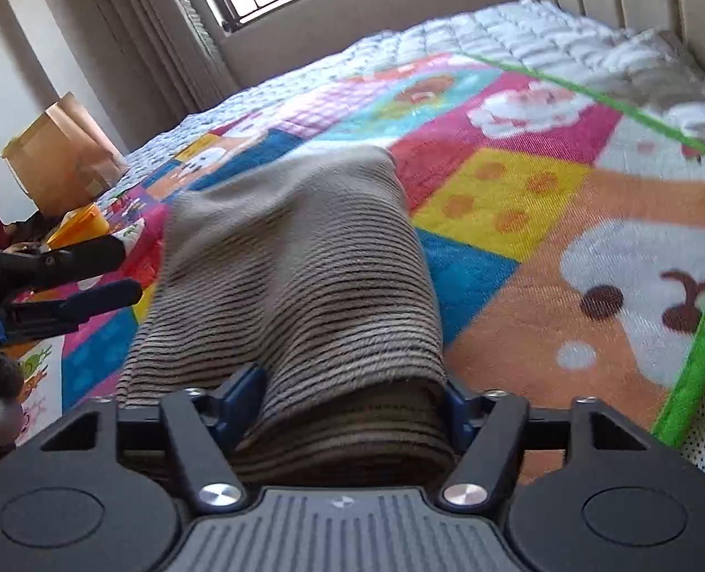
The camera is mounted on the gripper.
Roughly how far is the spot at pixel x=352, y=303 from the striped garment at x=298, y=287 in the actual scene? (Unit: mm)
About 20 millimetres.

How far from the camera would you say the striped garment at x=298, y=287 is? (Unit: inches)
About 5.4 inches.

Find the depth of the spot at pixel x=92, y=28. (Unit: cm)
About 171.4 centimetres.

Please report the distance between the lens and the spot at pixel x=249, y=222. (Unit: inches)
About 6.9 inches.

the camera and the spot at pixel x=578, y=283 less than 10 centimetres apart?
No.

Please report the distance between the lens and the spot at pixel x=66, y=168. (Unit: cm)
About 100.6 centimetres.

